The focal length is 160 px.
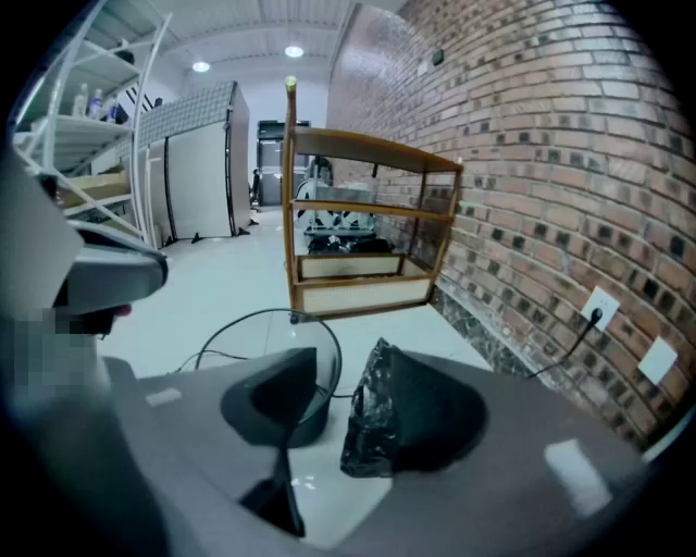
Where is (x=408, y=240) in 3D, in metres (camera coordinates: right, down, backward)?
(0.376, -0.211, -1.022)

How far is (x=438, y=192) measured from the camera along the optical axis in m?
0.73

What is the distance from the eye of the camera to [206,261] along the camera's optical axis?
1.08 meters

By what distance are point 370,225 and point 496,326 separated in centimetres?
125.5

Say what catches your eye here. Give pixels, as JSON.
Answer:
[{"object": "crumpled black trash bag", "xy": [370, 420]}, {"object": "round wastebasket", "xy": [257, 317]}]

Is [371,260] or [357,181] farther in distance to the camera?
[357,181]

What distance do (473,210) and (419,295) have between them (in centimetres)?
44.7

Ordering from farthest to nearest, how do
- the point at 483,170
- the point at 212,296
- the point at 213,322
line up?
the point at 212,296 > the point at 213,322 > the point at 483,170

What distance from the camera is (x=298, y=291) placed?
56.4 cm

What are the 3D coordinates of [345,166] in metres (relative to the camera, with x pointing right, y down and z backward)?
(-0.083, -1.747, -2.419)

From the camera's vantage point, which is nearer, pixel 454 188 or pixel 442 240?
pixel 454 188

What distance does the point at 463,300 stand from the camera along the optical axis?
636mm

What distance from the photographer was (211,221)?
153.9 centimetres

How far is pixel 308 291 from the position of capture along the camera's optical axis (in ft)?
1.90

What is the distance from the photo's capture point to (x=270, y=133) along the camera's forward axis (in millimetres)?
3864

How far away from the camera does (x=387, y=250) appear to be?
115.7cm

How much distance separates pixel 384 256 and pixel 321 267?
0.36m

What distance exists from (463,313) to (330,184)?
147.23 inches
